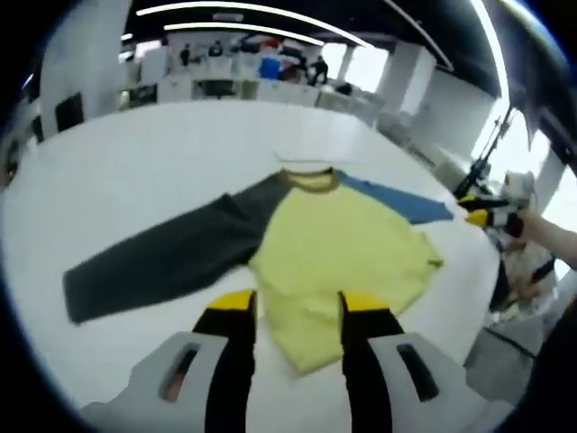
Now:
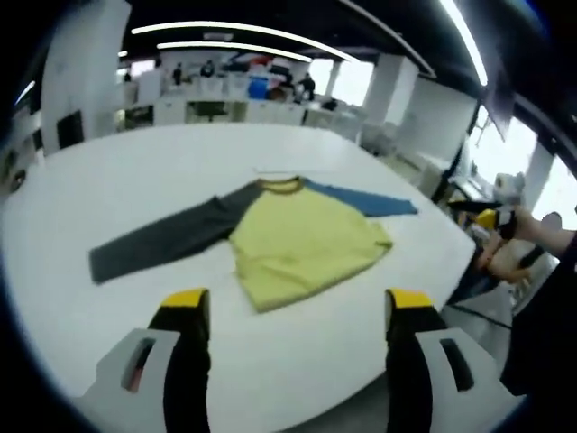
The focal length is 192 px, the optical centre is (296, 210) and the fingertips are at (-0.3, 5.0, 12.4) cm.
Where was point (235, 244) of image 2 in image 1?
[260, 271]
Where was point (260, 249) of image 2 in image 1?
[295, 277]
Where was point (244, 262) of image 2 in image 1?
[275, 302]
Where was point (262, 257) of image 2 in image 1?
[299, 293]
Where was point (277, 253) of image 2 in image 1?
[317, 284]
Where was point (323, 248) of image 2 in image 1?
[374, 273]
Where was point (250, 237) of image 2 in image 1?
[280, 258]
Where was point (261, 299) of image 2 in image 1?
[301, 357]
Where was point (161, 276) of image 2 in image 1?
[159, 316]
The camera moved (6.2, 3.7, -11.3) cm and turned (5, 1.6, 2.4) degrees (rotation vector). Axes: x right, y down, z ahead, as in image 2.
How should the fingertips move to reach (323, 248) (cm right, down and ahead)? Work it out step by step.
Match in image 1: (374, 273)
Lens distortion: too large to triangulate
Depth ≈ 37.3 cm
Right of the camera ≈ 5.4 cm
Down from the camera ≈ 7.5 cm
Offset = (right, down, depth) − fingertips = (5.4, 7.5, 37.3) − (-0.3, 5.0, 12.4) = (5.7, 2.5, 24.9) cm
Between the fingers? no
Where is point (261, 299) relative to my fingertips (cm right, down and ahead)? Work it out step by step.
Match in image 1: (301, 357)
Lens distortion: too large to triangulate
Depth ≈ 25.9 cm
Right of the camera ≈ -5.2 cm
Down from the camera ≈ 13.2 cm
Offset = (right, down, depth) − fingertips = (-5.2, 13.2, 25.9) − (-0.3, 5.0, 12.4) = (-4.9, 8.2, 13.5) cm
Between the fingers? no
